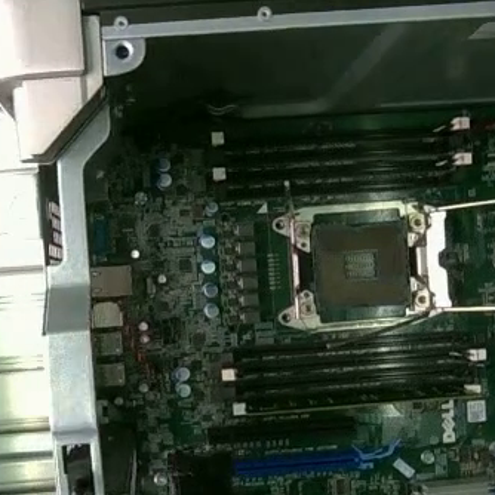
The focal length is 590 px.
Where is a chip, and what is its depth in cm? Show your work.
Position in the image: (360, 260)
Opposite edges: (315, 266), (408, 262)
Span in the image = sqrt((408 - 315)^2 + (266 - 262)^2) = 93 px
Actual span ≈ 5.7 cm
Depth = focal length * actual span / span in the image = 590 * 5.7 / 93 = 36.2 cm
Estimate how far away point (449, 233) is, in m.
0.348
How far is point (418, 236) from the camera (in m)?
0.349
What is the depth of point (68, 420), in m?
0.204
